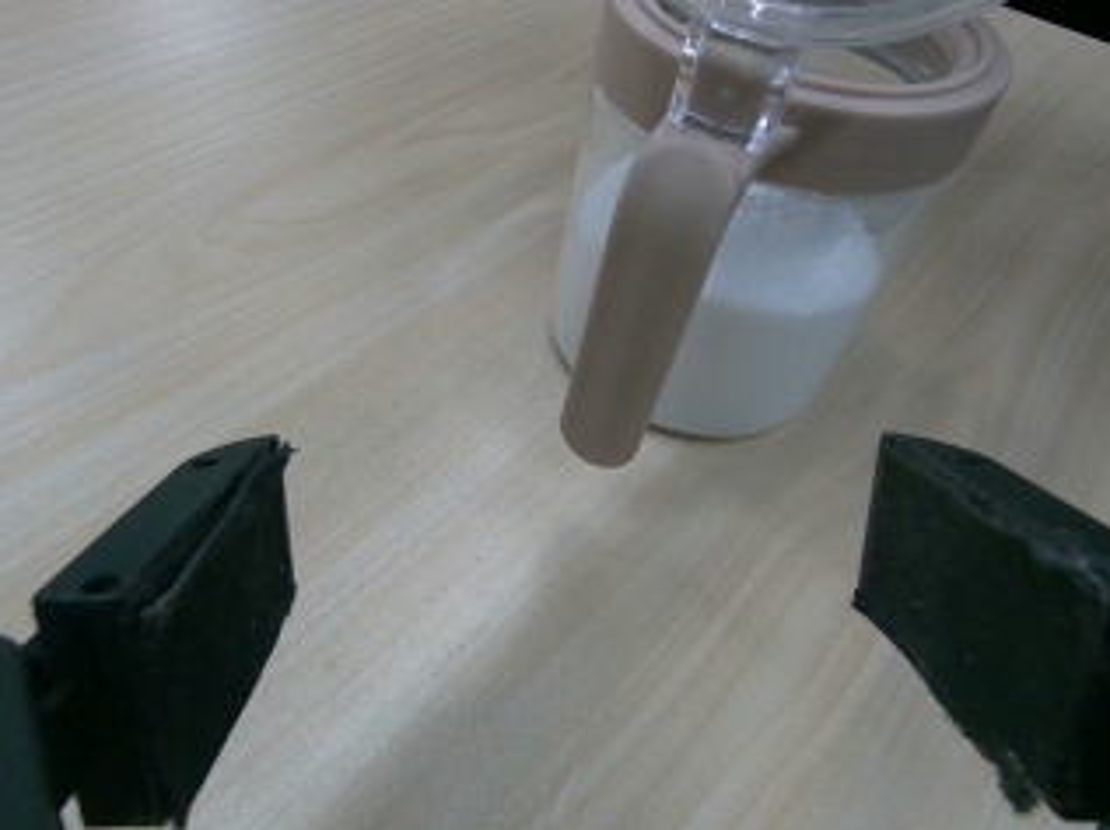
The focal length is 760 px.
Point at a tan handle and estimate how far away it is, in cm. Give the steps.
Location: (691, 176)
Opposite edges: (601, 263), (692, 307)
Span in pixels = sqrt((692 - 601)^2 + (307 - 263)^2) = 101 px
Physical span: about 1.7 cm
Distance from the camera = focal length * physical span / span in pixels = 760 * 1.7 / 101 = 12.8 cm
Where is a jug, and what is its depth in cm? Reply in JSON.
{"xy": [789, 113], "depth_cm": 12.6}
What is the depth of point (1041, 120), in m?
0.342
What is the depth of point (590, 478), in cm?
18.6
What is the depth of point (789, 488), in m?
0.191
